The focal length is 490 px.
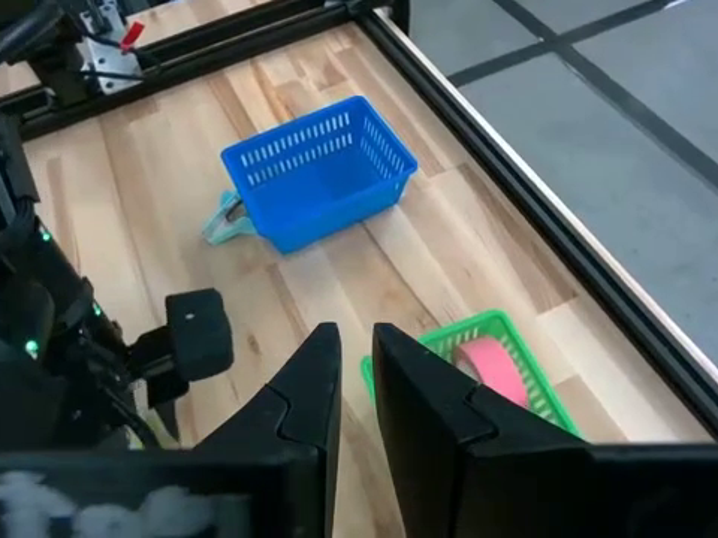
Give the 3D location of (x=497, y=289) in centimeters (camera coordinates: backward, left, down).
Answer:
(-44.0, -12.1, 1.8)

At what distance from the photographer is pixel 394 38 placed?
602 mm

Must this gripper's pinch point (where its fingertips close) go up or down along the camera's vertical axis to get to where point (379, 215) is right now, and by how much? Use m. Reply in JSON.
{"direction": "up", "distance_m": 0.070}

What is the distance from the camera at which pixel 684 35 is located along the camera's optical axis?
1.997 meters

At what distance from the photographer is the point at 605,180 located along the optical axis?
164.9cm

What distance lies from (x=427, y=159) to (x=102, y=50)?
418 millimetres

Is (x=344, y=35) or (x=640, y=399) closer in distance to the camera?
(x=640, y=399)

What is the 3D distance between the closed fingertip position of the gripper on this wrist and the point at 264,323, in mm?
330

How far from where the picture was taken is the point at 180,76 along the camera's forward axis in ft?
1.933

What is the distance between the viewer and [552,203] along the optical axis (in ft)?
1.524

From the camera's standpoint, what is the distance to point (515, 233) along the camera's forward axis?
468mm

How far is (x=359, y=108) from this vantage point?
49.4 cm

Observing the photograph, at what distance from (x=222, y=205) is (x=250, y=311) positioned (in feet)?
0.388

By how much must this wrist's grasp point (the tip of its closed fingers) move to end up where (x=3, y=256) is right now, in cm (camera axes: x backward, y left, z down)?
(-7.7, 14.6, -2.3)

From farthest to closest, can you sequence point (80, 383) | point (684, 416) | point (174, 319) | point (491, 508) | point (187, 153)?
point (187, 153), point (684, 416), point (174, 319), point (80, 383), point (491, 508)

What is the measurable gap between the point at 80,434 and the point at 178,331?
8.2 centimetres

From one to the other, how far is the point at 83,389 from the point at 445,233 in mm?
338

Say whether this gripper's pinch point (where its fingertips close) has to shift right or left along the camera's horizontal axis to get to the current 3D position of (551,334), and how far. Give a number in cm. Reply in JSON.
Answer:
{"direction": "right", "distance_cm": 15.7}

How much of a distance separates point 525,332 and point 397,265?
0.124 metres

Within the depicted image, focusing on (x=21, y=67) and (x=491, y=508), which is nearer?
(x=491, y=508)

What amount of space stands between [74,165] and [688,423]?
0.636m

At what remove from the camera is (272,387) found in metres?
0.074

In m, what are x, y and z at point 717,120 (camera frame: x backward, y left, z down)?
(-1.765, -1.230, -0.513)

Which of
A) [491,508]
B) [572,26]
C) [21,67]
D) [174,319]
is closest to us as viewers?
[491,508]

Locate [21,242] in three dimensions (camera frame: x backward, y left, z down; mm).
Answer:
(-190, 140, -11)

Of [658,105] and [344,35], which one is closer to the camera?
[344,35]

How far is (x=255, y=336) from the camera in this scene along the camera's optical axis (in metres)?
0.420
